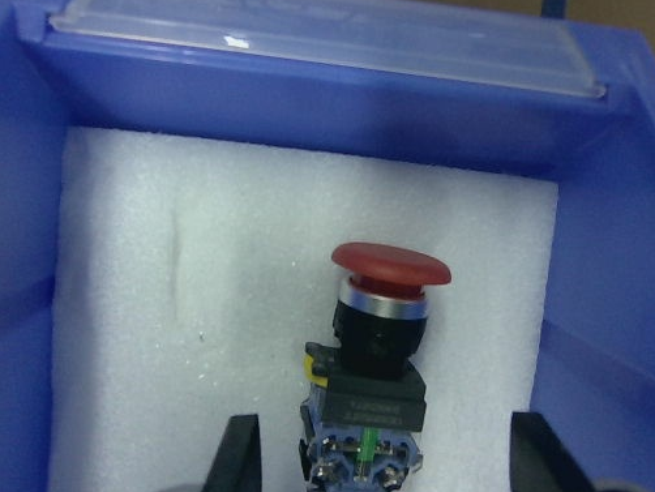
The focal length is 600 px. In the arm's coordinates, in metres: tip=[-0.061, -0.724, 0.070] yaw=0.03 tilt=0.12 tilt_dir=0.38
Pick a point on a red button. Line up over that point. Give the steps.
Red button: at (372, 356)
Going straight down, the gripper lands at: (366, 404)
Gap right in the picture ≈ 0.002 m
Gap up in the picture ≈ 0.014 m
Picture right, in the arm's axes = (cos(yaw), sin(yaw)) = (cos(0.03), sin(0.03)) = (1.000, 0.030)
Picture up, in the arm's axes = (-sin(yaw), cos(yaw)) = (-0.030, 1.000)
Move = gap right × picture right + gap up × picture up = 0.002 × (1.000, 0.030) + 0.014 × (-0.030, 1.000) = (0.002, 0.014) m
Target = tip + move = (-0.061, -0.724) + (0.002, 0.014) = (-0.059, -0.710) m
Length of the move = √(0.002² + 0.014²) = 0.014 m
Already lined up (within 0.02 m)? 0.014 < 0.02, so yes
